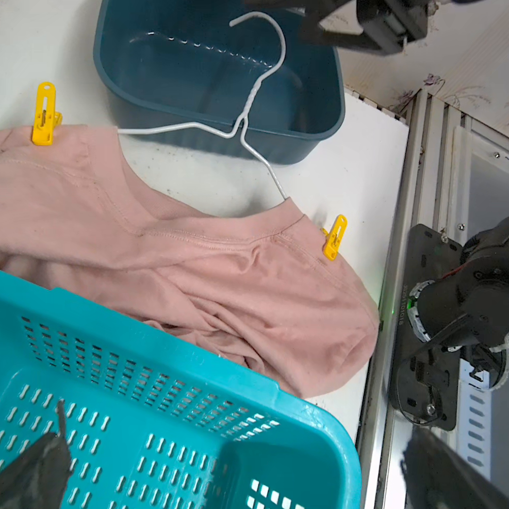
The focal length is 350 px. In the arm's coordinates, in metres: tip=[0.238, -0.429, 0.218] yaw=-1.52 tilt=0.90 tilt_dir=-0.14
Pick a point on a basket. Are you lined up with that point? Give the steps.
Basket: at (218, 473)
Going straight down, the gripper lands at: (178, 425)
Gap right in the image ≈ 0.034 m
Gap up in the image ≈ -0.032 m
Image right, in the arm's axes = (cos(yaw), sin(yaw)) = (cos(-1.52), sin(-1.52)) = (0.051, -0.999)
Image up, in the arm's axes = (-sin(yaw), cos(yaw)) = (0.999, 0.051)
Move = gap right × image right + gap up × image up = 0.034 × (0.051, -0.999) + (-0.032) × (0.999, 0.051) = (-0.030, -0.036) m
Target = tip + move = (0.238, -0.429) + (-0.030, -0.036) = (0.208, -0.465) m
Distance to move = √((-0.030)² + (-0.036)²) = 0.047 m
Lined up (within 0.02 m)? 0.047 ≥ 0.02, so no
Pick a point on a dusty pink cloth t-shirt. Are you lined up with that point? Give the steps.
Dusty pink cloth t-shirt: at (50, 213)
Going straight down, the gripper lands at: (178, 425)
Gap right in the image ≈ -0.096 m
Gap up in the image ≈ 0.118 m
Image right, in the arm's axes = (cos(yaw), sin(yaw)) = (cos(-1.52), sin(-1.52)) = (0.051, -0.999)
Image up, in the arm's axes = (-sin(yaw), cos(yaw)) = (0.999, 0.051)
Move = gap right × image right + gap up × image up = -0.096 × (0.051, -0.999) + 0.118 × (0.999, 0.051) = (0.113, 0.102) m
Target = tip + move = (0.238, -0.429) + (0.113, 0.102) = (0.351, -0.327) m
Distance to move = √(0.113² + 0.102²) = 0.152 m
Lined up (within 0.02 m)? 0.152 ≥ 0.02, so no
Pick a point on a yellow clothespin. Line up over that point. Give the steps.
Yellow clothespin: at (335, 235)
Going straight down, the gripper lands at: (178, 425)
Gap right in the image ≈ 0.141 m
Gap up in the image ≈ 0.159 m
Image right, in the arm's axes = (cos(yaw), sin(yaw)) = (cos(-1.52), sin(-1.52)) = (0.051, -0.999)
Image up, in the arm's axes = (-sin(yaw), cos(yaw)) = (0.999, 0.051)
Move = gap right × image right + gap up × image up = 0.141 × (0.051, -0.999) + 0.159 × (0.999, 0.051) = (0.166, -0.133) m
Target = tip + move = (0.238, -0.429) + (0.166, -0.133) = (0.404, -0.562) m
Distance to move = √(0.166² + (-0.133)²) = 0.213 m
Already lined up (within 0.02 m)? 0.213 ≥ 0.02, so no
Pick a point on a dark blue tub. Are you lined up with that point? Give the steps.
Dark blue tub: at (180, 65)
Going straight down, the gripper lands at: (178, 425)
Gap right in the image ≈ -0.021 m
Gap up in the image ≈ 0.350 m
Image right, in the arm's axes = (cos(yaw), sin(yaw)) = (cos(-1.52), sin(-1.52)) = (0.051, -0.999)
Image up, in the arm's axes = (-sin(yaw), cos(yaw)) = (0.999, 0.051)
Move = gap right × image right + gap up × image up = -0.021 × (0.051, -0.999) + 0.350 × (0.999, 0.051) = (0.349, 0.039) m
Target = tip + move = (0.238, -0.429) + (0.349, 0.039) = (0.587, -0.390) m
Distance to move = √(0.349² + 0.039²) = 0.351 m
Lined up (within 0.02 m)? 0.351 ≥ 0.02, so no
